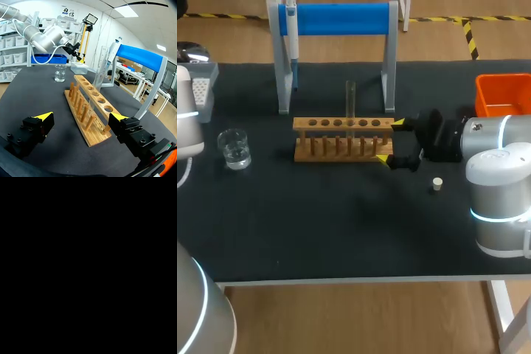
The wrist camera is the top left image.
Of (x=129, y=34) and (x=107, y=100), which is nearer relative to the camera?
(x=107, y=100)

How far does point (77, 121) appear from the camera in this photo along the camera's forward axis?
203 millimetres

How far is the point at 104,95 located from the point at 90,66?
2.497 meters

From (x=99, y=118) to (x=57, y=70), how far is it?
0.303m

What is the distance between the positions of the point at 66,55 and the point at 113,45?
210.6cm

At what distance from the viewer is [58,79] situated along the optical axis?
1.294 ft

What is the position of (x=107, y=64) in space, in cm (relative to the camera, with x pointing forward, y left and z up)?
(35.0, -9.2, 11.4)

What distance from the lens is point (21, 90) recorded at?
0.255 metres

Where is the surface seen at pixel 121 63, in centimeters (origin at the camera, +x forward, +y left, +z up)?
(211.9, -99.6, 73.6)

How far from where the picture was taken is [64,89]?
354 mm

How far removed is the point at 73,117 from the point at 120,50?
350 mm

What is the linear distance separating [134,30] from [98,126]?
4.206 meters

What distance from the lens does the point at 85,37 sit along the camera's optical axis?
2076 mm

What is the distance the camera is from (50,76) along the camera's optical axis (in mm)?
441

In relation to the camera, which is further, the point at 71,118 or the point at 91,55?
the point at 91,55

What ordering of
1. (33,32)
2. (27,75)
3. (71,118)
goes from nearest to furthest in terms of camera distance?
(71,118) → (33,32) → (27,75)

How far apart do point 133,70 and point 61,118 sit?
87.48 inches

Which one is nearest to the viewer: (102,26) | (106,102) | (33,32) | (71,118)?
(106,102)

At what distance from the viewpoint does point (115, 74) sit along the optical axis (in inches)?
109.80

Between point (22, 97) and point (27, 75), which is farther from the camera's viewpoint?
point (27, 75)

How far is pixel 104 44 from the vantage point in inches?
99.54

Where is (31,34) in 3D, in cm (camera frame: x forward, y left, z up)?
(25.5, 30.2, 29.0)

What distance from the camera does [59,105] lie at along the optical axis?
25.7cm
